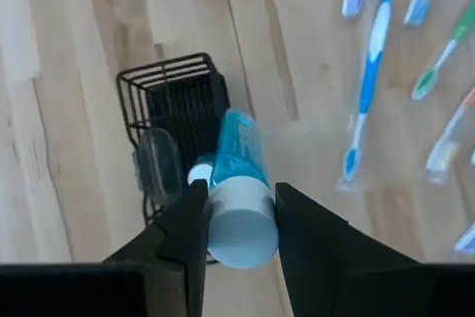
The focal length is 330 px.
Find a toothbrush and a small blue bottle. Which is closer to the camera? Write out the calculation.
Toothbrush: at (384, 12), depth ~ 31.6 cm
Small blue bottle: at (244, 236), depth ~ 9.0 cm
Compare the depths: 9.0 < 31.6
Answer: small blue bottle
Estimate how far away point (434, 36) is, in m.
0.313
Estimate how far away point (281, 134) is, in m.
0.331
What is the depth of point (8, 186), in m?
0.359
